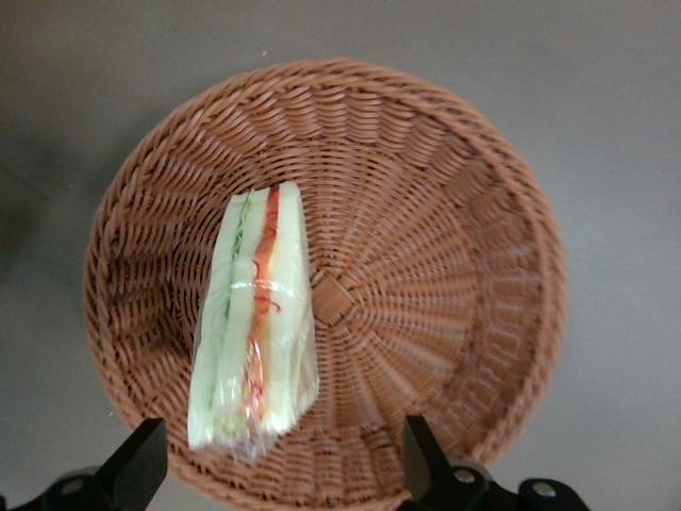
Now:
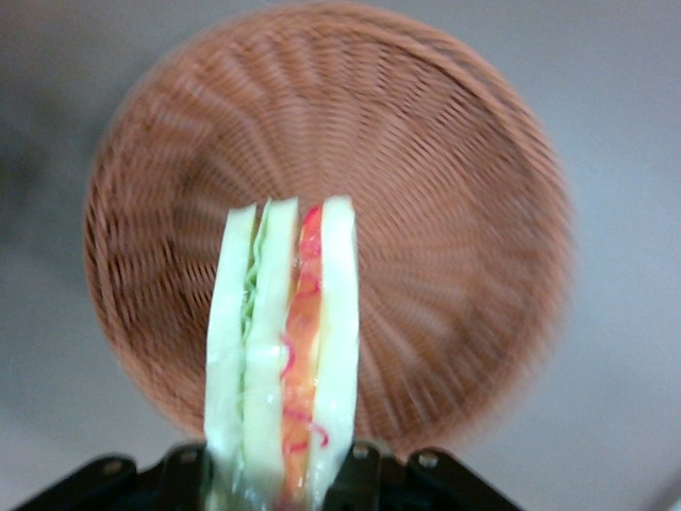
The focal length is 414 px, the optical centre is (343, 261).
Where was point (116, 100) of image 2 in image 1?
[119, 147]
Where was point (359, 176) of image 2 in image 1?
[357, 218]
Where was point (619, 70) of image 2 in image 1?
[595, 120]
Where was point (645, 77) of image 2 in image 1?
[618, 126]
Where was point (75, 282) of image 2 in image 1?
[70, 327]
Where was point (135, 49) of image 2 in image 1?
[140, 99]
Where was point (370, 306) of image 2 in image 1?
[370, 344]
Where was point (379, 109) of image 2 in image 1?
[376, 155]
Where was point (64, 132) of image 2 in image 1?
[66, 178]
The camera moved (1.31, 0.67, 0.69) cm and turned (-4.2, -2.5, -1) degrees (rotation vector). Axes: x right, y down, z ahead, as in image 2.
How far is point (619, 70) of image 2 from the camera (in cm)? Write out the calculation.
Match in image 1: (595, 120)
Lens distortion: small
With the camera's turn undone = (595, 120) rotated by (4.2, 2.5, 1) degrees = (631, 85)
Parallax in y = 85 - 70 = 15 px
Pixels from centre = 85 - 261 = -176 px
Depth = (focal length * move down - pixels from centre * move ahead) / parallax = (414 * 0.67 - (-176) * 0.69) / 15 = (277.38 - (-121.44)) / 15 = 398.82 / 15 = 26.6 cm
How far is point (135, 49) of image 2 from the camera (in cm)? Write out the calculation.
Match in image 1: (140, 99)
Lens distortion: small
With the camera's turn undone = (140, 99) rotated by (4.2, 2.5, 1) degrees = (159, 63)
Parallax in x = 159 - 135 = 24 px
Pixels from centre = 159 - 343 = -184 px
Depth = (focal length * move right - pixels from centre * move ahead) / parallax = (414 * 1.31 - (-184) * 0.69) / 24 = (542.34 - (-126.96)) / 24 = 669.3 / 24 = 27.9 cm
